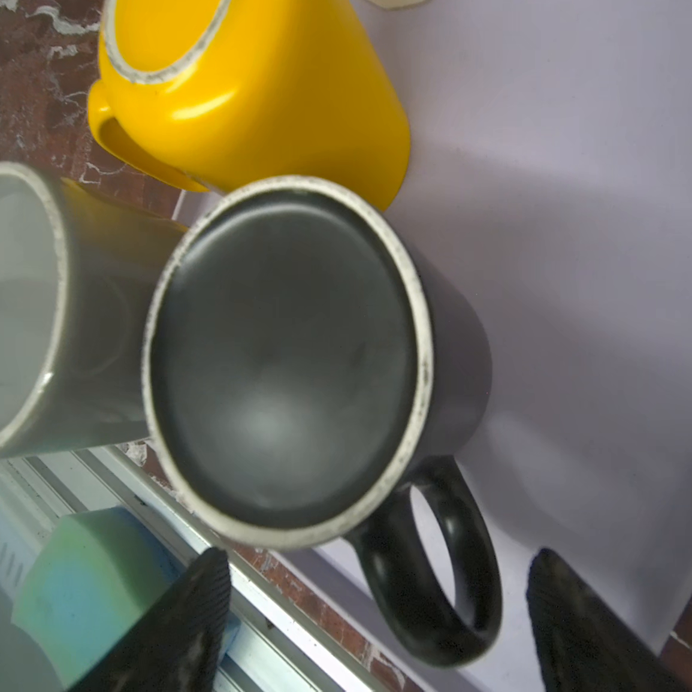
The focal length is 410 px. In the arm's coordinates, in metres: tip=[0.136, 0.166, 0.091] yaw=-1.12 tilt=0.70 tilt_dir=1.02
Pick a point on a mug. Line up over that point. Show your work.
Mug: pixel (42, 259)
Spot straight below the gripper: (448, 484)
Gap right in the image ~ -0.073 m
Gap up in the image ~ 0.069 m
Image right, in the arm's axes = (cos(yaw), sin(yaw)) = (cos(-1.12), sin(-1.12)) = (0.436, -0.900)
Image up, in the arm's axes = (-sin(yaw), cos(yaw)) = (0.900, 0.436)
Move = gap right * image right + gap up * image up = -0.073 * (0.436, -0.900) + 0.069 * (0.900, 0.436) = (0.030, 0.096) m
New position = tip + move = (0.136, 0.166) + (0.030, 0.096) = (0.166, 0.262) m
Distance to move = sqrt(0.030**2 + 0.096**2) = 0.101 m
Lined up before the move (within 0.02 m)? 0.101 >= 0.02, so no
